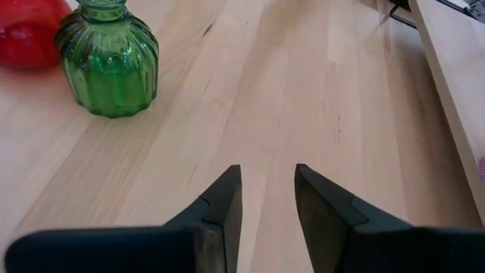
Query: Required end-effector translation to the ribbed green vase? Answer in centimeters. Answer in JSON. Use signs: + is left and up and forward.
Result: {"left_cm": 9.5, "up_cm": 4.4, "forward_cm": 6.6}
